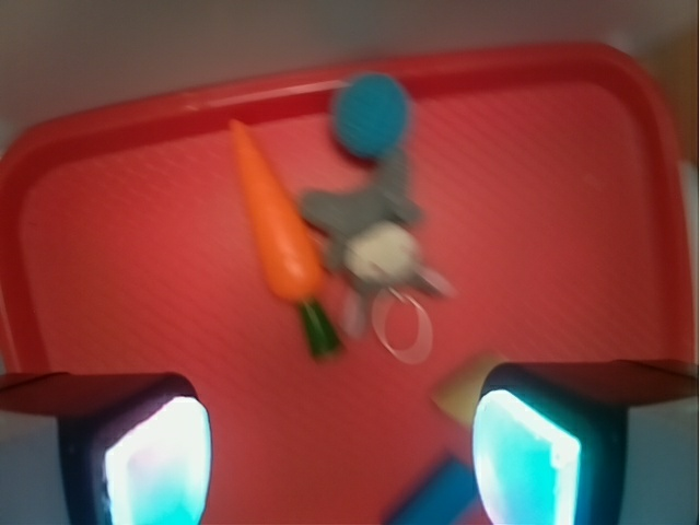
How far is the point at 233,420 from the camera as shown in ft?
0.653

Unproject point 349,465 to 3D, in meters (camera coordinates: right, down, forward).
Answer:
(0.010, 0.116, 0.208)

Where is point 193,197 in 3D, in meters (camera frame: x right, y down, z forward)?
(-0.074, -0.037, 0.190)

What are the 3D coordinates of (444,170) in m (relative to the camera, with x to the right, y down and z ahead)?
(0.063, -0.055, 0.202)

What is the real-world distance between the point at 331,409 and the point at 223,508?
8.7cm

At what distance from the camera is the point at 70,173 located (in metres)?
0.183

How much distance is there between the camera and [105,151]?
7.25 inches

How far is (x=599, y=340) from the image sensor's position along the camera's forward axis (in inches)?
8.58

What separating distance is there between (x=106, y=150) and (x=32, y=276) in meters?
0.080

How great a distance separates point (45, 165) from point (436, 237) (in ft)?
0.713

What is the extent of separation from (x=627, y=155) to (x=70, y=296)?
0.341 metres

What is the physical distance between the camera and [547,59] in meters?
0.196

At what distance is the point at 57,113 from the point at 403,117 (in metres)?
0.180

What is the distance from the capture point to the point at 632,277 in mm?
218

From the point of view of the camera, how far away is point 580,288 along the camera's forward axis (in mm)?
215

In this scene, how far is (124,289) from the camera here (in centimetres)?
18.9

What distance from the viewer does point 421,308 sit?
20.5 centimetres

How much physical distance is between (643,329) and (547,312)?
0.250ft
